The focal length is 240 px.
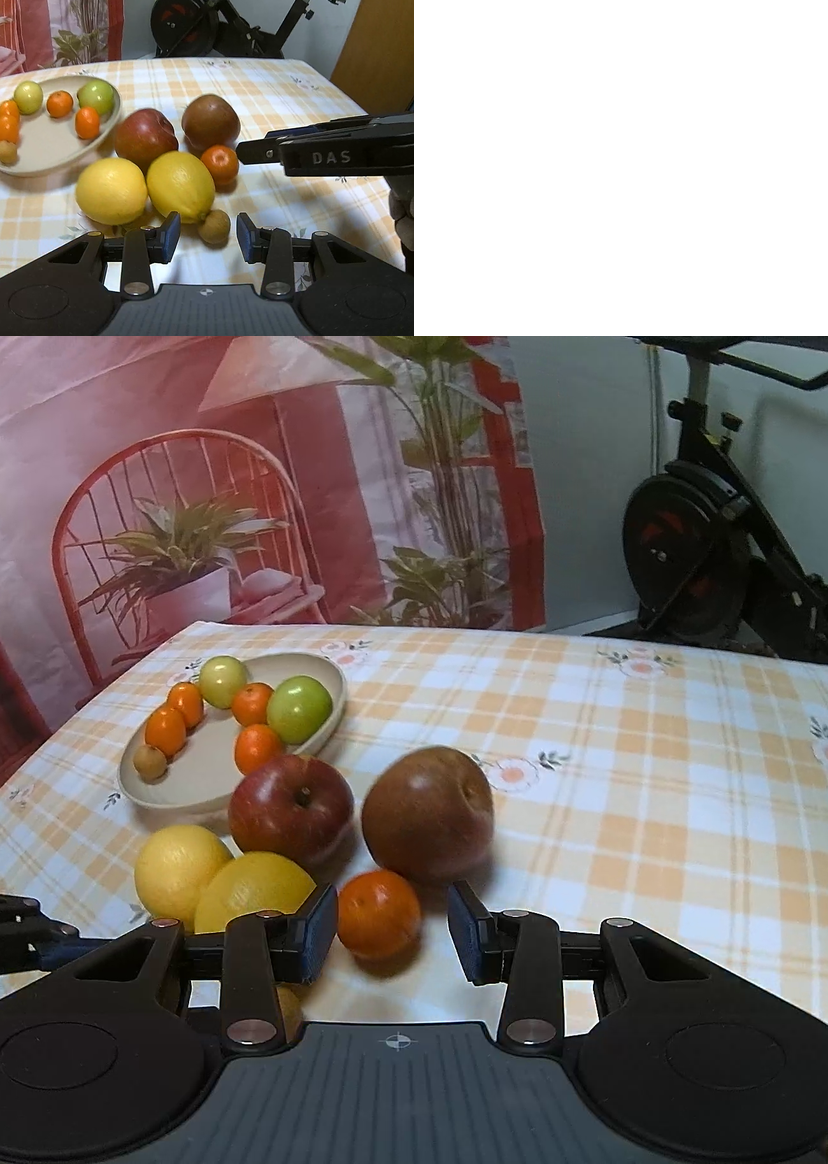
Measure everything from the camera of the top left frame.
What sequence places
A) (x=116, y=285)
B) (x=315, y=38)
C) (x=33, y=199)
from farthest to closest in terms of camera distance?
1. (x=315, y=38)
2. (x=33, y=199)
3. (x=116, y=285)

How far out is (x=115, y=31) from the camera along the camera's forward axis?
0.848 meters

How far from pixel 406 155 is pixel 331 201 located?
0.186 m

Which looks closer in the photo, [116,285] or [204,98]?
[116,285]

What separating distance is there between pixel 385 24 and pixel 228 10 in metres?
0.798

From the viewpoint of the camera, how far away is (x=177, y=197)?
0.586 feet

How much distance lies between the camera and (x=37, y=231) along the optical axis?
17.8cm

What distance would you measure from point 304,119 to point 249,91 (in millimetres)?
106

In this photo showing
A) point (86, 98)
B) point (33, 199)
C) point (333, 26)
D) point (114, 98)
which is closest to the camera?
point (33, 199)

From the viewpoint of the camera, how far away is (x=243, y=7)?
1.236 metres

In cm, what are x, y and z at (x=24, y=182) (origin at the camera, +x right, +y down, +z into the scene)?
(-20.1, 1.7, 20.8)

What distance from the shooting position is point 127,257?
0.257 ft

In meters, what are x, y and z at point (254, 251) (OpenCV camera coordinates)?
(0.021, 0.038, 0.103)

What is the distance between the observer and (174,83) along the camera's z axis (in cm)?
38.0

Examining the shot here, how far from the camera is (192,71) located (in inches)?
16.40

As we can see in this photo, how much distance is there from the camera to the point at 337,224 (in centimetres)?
23.1

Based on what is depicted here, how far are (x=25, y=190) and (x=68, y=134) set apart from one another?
8.8cm

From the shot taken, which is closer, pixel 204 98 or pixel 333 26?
pixel 204 98

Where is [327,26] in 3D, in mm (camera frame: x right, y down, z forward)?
(688, -795, 1059)

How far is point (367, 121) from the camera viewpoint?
0.153 m

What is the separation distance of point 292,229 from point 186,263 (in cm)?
10.9

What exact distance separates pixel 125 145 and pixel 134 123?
0.022 m

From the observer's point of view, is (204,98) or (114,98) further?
(114,98)
